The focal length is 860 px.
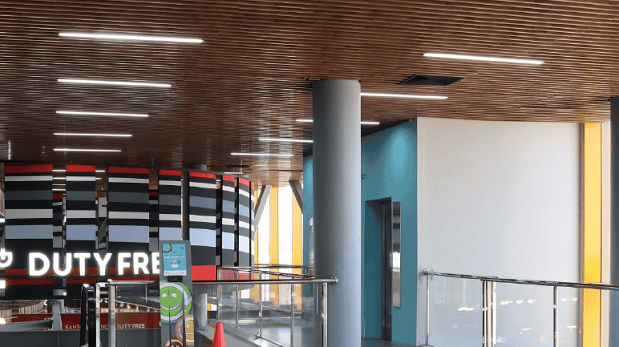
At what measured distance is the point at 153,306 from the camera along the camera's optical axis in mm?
10425

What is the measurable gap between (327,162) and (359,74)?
1050 mm

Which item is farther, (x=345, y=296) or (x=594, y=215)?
(x=594, y=215)

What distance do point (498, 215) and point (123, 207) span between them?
32.4ft

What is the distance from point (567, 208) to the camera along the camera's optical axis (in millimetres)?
13275

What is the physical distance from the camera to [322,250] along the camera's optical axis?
9.68m

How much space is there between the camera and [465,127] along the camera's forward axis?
12.8 m

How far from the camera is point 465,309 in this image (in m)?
10.8

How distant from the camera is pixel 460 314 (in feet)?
35.9

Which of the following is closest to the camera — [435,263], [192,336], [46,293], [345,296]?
[192,336]

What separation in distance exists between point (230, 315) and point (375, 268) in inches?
129

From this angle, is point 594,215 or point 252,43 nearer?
point 252,43

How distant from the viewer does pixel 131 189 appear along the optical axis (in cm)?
1995

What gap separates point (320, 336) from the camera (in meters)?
9.33

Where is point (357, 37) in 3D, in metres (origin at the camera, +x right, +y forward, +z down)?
(0.43, 7.94, -1.23)

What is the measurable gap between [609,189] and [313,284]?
19.8 feet

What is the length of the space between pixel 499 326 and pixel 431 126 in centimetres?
370

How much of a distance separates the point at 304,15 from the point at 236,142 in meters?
9.16

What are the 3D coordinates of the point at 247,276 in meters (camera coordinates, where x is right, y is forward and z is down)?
(-1.42, 19.68, 2.36)

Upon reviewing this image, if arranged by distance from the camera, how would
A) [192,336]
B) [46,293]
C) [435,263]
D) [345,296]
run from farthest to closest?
[46,293] > [435,263] > [345,296] > [192,336]

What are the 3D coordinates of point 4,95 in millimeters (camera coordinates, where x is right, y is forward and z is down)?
(-3861, 10925, -979)

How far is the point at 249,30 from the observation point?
7648 mm

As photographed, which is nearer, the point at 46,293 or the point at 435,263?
the point at 435,263
